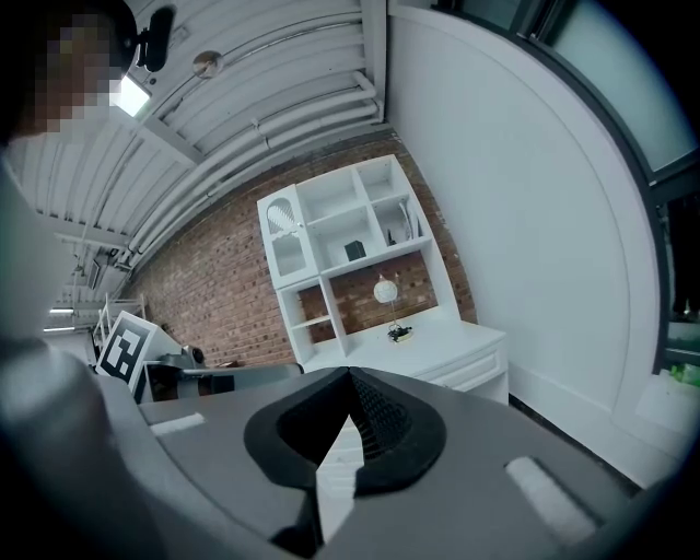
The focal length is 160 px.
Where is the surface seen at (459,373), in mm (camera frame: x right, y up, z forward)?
(403, -331, 500)

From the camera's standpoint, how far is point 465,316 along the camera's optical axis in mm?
1117

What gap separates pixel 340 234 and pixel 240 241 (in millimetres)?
995

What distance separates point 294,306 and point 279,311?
263mm

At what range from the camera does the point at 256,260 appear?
134.4cm

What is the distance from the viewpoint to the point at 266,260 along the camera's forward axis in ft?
4.37

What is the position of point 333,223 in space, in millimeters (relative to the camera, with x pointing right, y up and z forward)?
(-114, 398, 1060)

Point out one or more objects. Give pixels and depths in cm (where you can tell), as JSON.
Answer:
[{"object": "shelf", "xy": [324, 259]}, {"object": "book", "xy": [408, 224], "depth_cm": 101.6}]

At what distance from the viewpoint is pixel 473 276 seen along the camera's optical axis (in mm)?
1050

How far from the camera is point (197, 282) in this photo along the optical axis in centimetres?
143.0

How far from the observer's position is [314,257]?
0.96 meters

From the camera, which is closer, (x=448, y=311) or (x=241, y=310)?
(x=448, y=311)

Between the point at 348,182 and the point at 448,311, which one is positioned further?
the point at 348,182

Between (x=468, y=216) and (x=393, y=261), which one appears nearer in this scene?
(x=468, y=216)

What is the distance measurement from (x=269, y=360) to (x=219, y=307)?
0.73m

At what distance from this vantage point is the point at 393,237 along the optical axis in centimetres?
116.8

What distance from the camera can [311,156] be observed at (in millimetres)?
1375

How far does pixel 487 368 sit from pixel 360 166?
1.31m
